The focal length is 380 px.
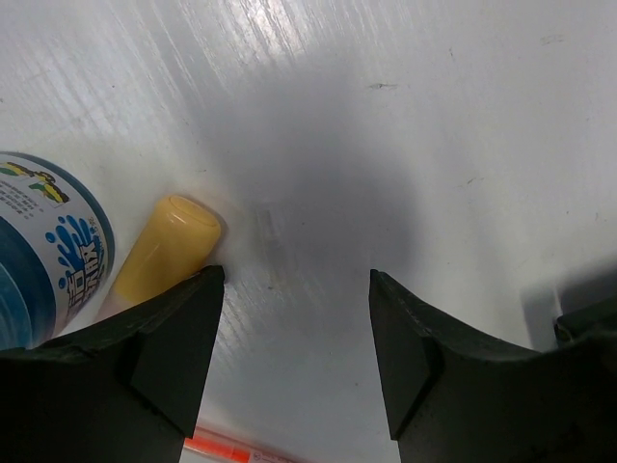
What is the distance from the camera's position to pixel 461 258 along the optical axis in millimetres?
157

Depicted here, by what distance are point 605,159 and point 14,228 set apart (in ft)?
0.660

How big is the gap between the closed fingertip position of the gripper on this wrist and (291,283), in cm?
0.6

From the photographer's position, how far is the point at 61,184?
0.123 metres

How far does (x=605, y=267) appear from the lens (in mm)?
164

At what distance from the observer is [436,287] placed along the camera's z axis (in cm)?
16.1

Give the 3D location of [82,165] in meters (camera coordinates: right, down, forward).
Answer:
(-0.080, -0.025, 0.132)

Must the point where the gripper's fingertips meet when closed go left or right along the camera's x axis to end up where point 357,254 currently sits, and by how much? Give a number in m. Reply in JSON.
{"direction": "right", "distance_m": 0.026}

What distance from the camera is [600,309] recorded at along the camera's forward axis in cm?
13.8

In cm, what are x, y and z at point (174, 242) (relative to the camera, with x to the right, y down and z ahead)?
(-4.7, 0.3, 13.1)

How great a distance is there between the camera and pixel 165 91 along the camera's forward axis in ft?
0.414

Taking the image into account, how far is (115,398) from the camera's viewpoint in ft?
0.228

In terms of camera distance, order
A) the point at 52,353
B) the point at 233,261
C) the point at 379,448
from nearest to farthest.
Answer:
1. the point at 52,353
2. the point at 233,261
3. the point at 379,448

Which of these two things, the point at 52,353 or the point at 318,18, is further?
the point at 318,18

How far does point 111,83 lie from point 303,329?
0.117 m

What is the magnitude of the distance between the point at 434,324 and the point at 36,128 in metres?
0.140

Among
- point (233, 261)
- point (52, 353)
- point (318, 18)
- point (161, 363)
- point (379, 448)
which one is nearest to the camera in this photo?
point (52, 353)

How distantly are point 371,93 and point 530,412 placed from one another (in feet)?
0.368

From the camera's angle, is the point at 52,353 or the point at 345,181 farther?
the point at 345,181

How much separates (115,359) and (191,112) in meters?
0.088

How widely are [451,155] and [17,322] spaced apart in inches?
5.65

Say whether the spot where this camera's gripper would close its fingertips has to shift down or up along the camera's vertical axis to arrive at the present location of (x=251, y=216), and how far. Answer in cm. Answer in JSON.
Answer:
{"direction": "up", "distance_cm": 2.4}

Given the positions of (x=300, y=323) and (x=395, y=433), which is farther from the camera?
(x=300, y=323)

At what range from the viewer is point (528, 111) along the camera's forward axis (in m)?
0.138

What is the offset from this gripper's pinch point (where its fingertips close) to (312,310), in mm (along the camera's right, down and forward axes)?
(8, 15, 10)

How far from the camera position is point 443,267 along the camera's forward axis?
0.158 metres

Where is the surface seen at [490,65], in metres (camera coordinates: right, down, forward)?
(0.064, -0.060, 0.131)
